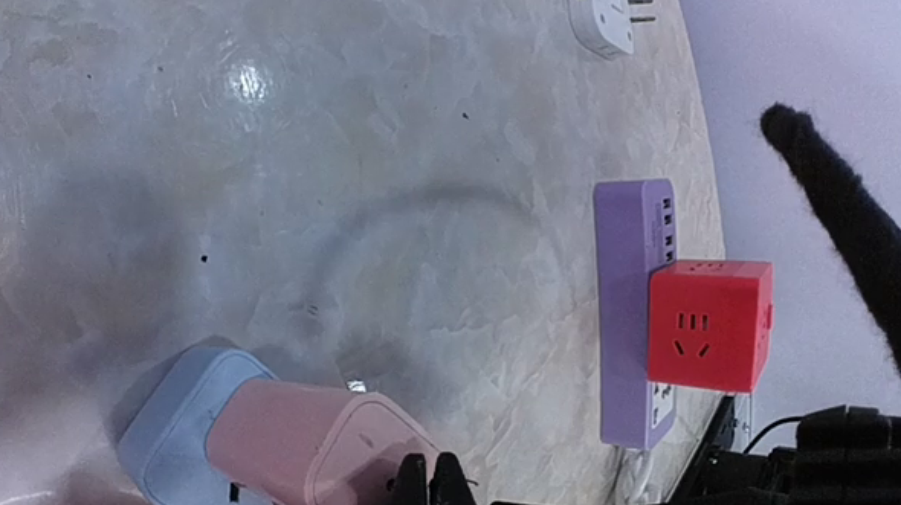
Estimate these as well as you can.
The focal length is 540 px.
How far forward until the jaws are level with the red cube at pixel x=709, y=325? Answer in a sentence.
Answer:
That'd be 4.8 in.
How far forward until the jaws are level with the purple strip at pixel x=629, y=283? Answer in a sentence.
Answer:
That'd be 6.5 in.
sideways offset the purple strip at pixel x=629, y=283 vs gripper
Answer in a sentence.
Answer:
My estimate is 4.4 in to the right.
what's the side-to-side gap from the fingers to the red cube at pixel x=709, y=325
Tell me briefly.
Answer:
About 5.6 in to the right.
